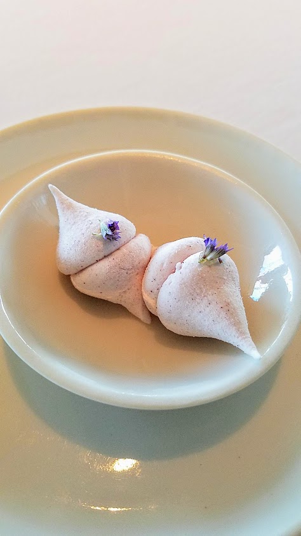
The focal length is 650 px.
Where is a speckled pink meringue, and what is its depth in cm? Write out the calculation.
Position in the image: (101, 255)
Edge pixels: (49, 185), (149, 322)
Size in pixels = sqrt((149 - 49)^2 + (322 - 185)^2) = 170 px
True size: about 5.8 cm
Depth = focal length * true size / size in pixels = 650 * 5.8 / 170 = 22.2 cm
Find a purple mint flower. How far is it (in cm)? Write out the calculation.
Position in the image: (213, 250)
Edge pixels: (199, 255), (232, 247)
Size in pixels = sqrt((232 - 199)^2 + (255 - 247)^2) = 34 px
True size: about 1.0 cm
Depth = focal length * true size / size in pixels = 650 * 1.0 / 34 = 19.1 cm
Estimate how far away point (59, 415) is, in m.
0.196
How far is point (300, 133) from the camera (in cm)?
28.9
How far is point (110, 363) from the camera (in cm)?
21.1
